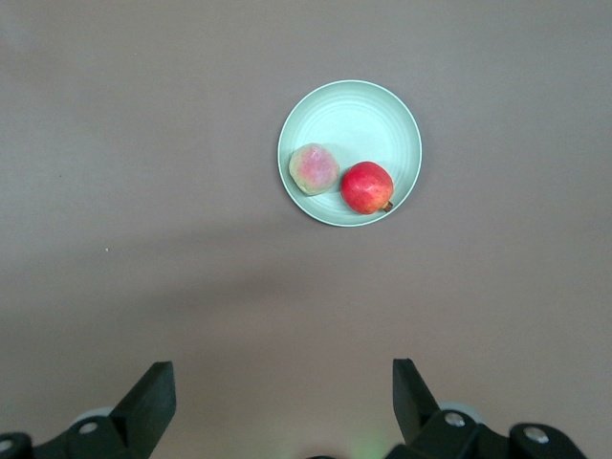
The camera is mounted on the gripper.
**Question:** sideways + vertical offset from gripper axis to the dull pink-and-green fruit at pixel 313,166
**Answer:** It's 2 centimeters right and 11 centimeters up in the gripper's frame.

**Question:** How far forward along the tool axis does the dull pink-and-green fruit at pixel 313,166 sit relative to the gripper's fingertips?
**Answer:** It's 39 centimeters.

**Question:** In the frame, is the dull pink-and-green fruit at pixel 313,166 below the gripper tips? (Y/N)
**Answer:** N.

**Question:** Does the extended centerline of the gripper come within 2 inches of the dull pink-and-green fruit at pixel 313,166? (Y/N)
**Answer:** N

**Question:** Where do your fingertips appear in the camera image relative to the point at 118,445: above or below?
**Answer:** In the camera image, the fingertips are above the point at 118,445.

